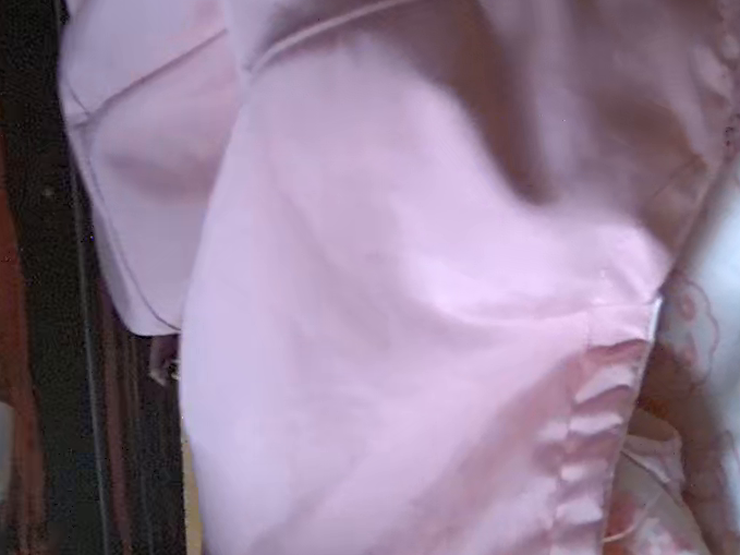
how far pixel column 393, row 74 from pixel column 566, row 523
A. 7.0 cm B. 10.4 cm
B
Is the gap between the camera and pixel column 566, row 523 smaller than 7 cm?
A. Yes B. No
B
What distance is pixel column 509, row 352 from the camera at?
A. 10.6 cm B. 6.3 cm C. 17.9 cm
C
Tell me which of pixel column 432, row 256 and pixel column 94, row 254 is more distant from the lens.
A. pixel column 432, row 256 B. pixel column 94, row 254
B
Does the camera see pixel column 16, row 208 at a greater distance than pixel column 393, row 74?
A. Yes B. No
A
So is pixel column 398, row 304 further from the camera than 10 cm, would you say?
A. Yes B. No
A
